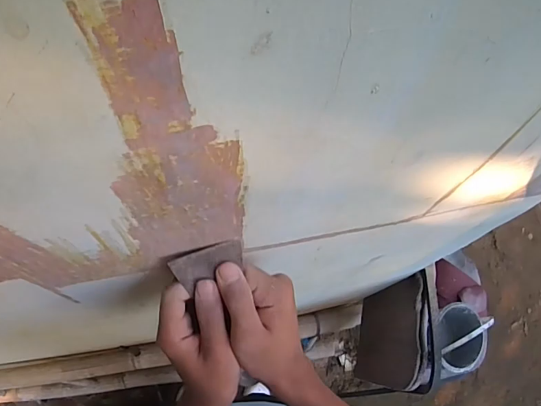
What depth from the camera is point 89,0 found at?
0.09m

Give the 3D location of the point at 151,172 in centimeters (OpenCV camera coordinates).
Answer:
(-5.3, -1.4, 18.6)

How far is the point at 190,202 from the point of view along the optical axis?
0.763 feet

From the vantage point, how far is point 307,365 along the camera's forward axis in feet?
1.18

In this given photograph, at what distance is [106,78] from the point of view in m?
0.12

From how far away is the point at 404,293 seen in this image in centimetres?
91.4

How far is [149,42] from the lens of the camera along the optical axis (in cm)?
11.2

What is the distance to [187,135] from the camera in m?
0.17

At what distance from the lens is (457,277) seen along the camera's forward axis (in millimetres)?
1308

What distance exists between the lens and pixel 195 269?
0.32 metres

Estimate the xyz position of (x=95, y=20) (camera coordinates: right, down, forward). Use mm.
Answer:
(-41, -49, 96)
